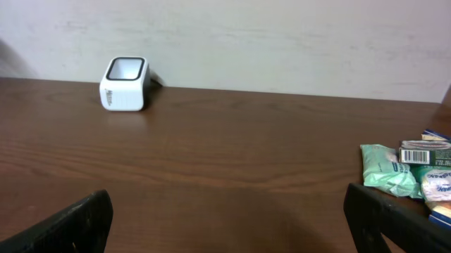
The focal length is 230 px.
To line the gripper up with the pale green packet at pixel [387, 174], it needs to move 22.8 centimeters to the right.
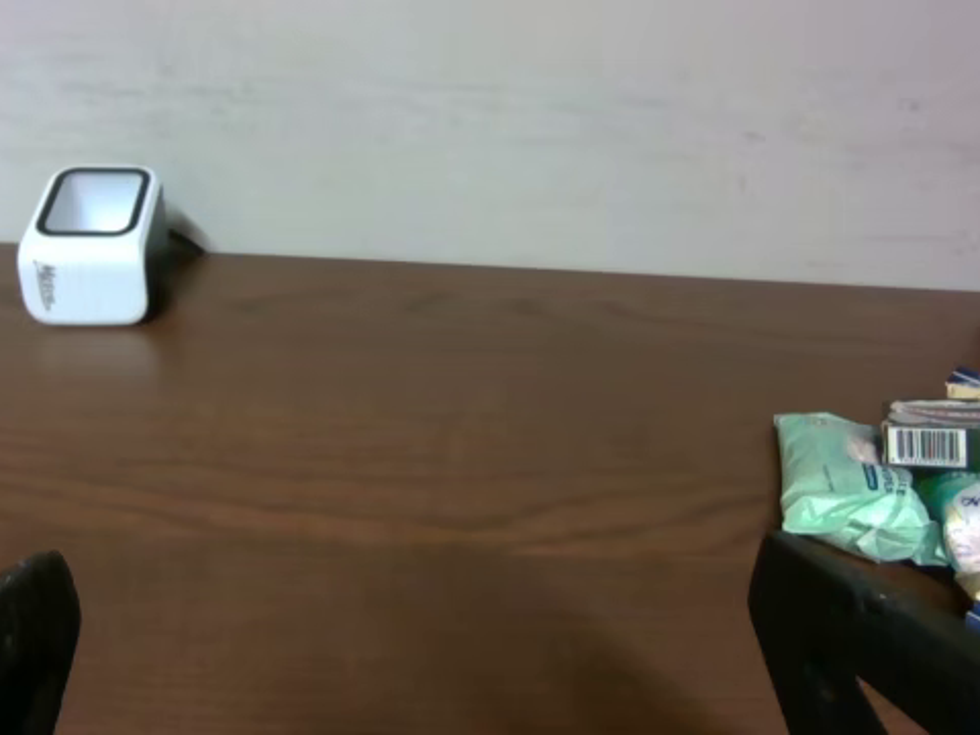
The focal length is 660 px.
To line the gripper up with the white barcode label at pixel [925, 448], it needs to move 26.4 centimeters to the right.
